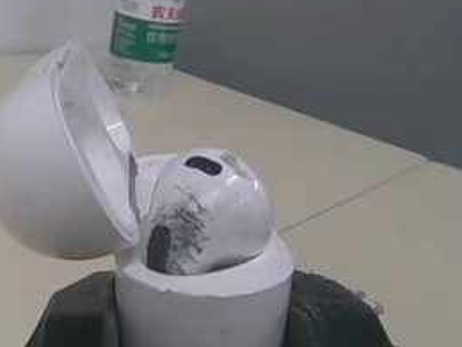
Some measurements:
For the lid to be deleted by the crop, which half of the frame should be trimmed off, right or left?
Left

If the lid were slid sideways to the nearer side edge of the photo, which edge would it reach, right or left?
Left

